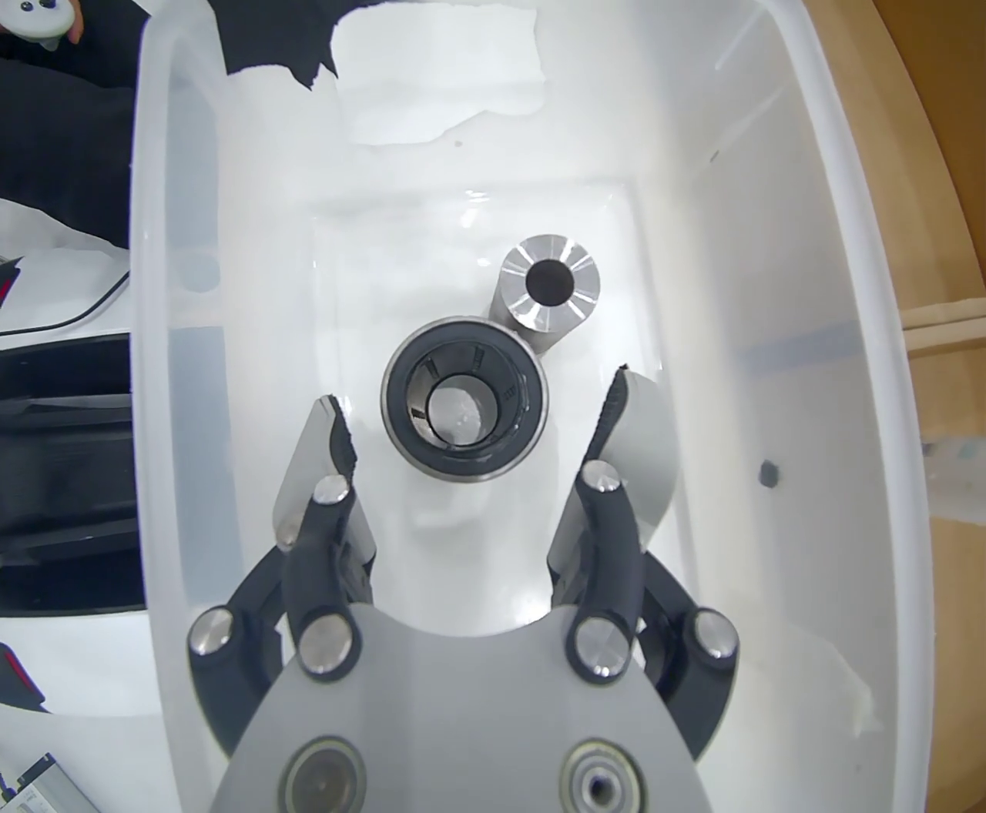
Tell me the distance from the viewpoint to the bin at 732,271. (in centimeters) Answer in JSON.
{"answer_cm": 13.9}
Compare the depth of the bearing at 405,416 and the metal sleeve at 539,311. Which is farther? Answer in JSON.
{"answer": "metal sleeve"}
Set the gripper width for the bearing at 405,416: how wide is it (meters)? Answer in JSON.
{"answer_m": 0.050}
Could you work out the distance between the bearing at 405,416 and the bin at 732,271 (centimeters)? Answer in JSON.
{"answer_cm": 13.6}
